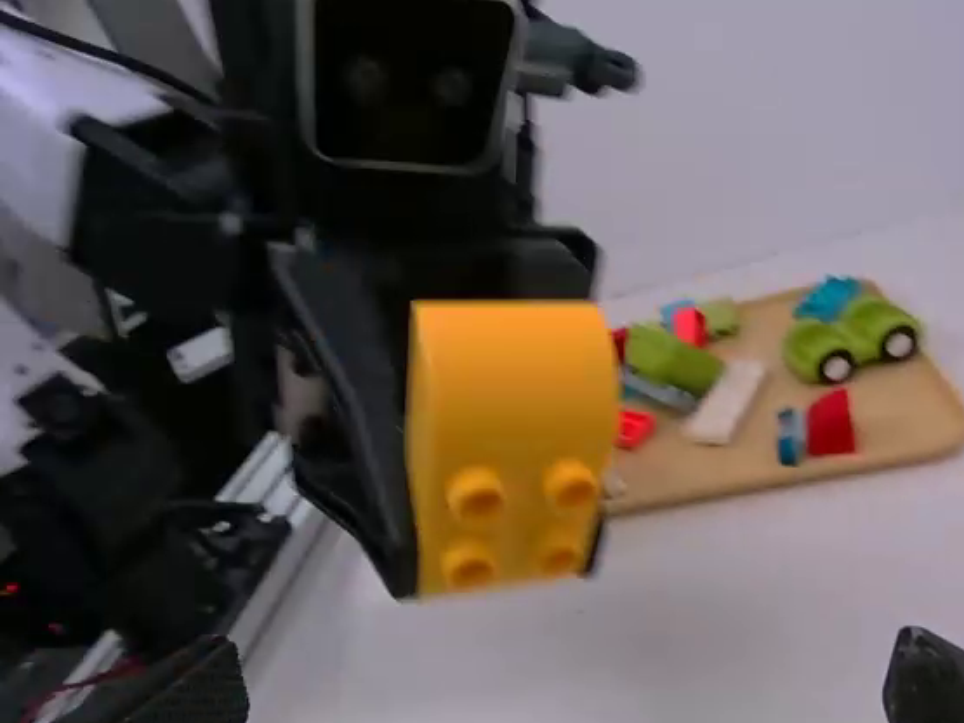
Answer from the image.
### which direction should the robot hand go, and how much, to face the block seen at (508, 430) straight on
(Unit: centimetres) Answer in JSON. Count right and up as positive.
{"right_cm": -0.9, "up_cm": 2.5}

### Tell me the distance from the camera to the block seen at (508, 430). (Unit: centimetres) Answer in JSON.
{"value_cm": 10.6}

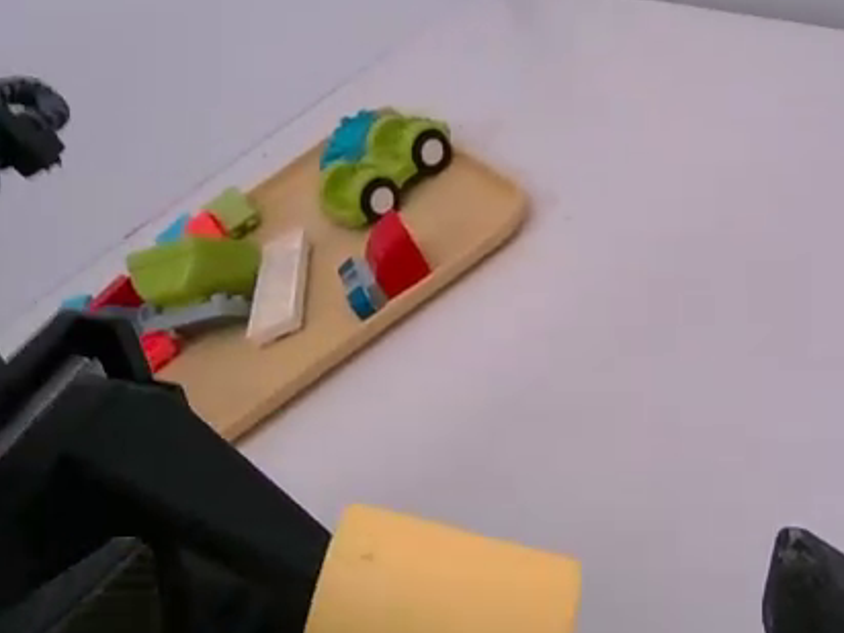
### which direction should the robot hand go, and how much, to face the block seen at (441, 631) straight on
(Unit: centimetres) Answer in JSON. Use signs: + is right and up.
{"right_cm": -0.2, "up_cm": -0.7}

### Tell me the distance from the camera to the block seen at (441, 631). (Unit: centimetres) Answer in JSON.
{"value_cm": 9.6}

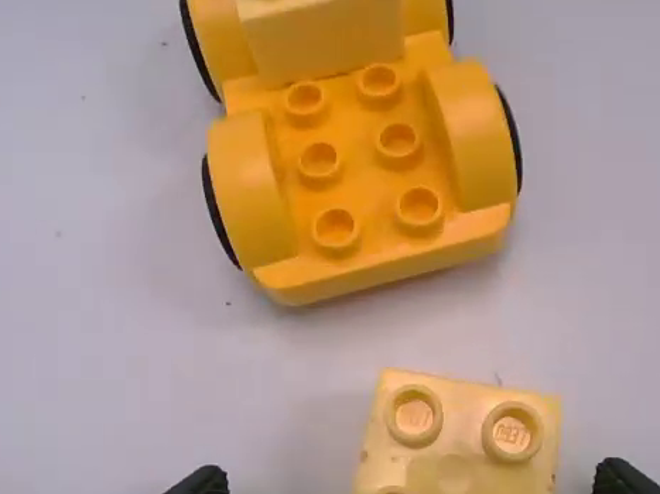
### which direction should the robot hand go, and how much, to face the yellow block seen at (457, 479) straight on
(Unit: centimetres) Answer in JSON. Positive means right and up.
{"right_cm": 0.7, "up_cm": 0.6}

### Tell me the distance from the camera to the yellow block seen at (457, 479). (Unit: centimetres) Answer in JSON.
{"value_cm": 8.9}

